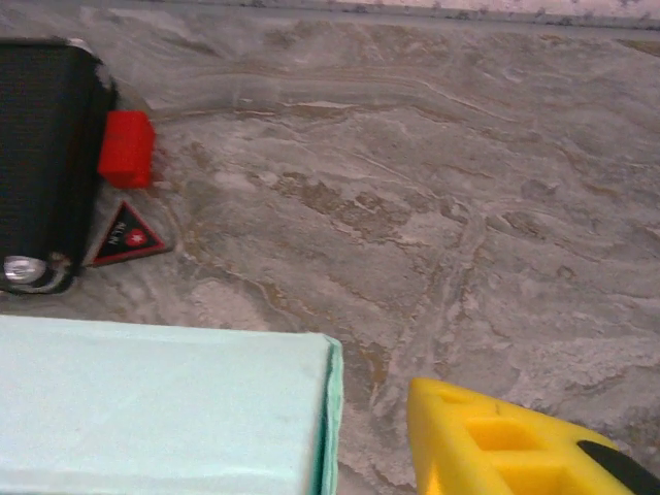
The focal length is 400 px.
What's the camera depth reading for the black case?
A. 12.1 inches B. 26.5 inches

A

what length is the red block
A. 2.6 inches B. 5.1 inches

A

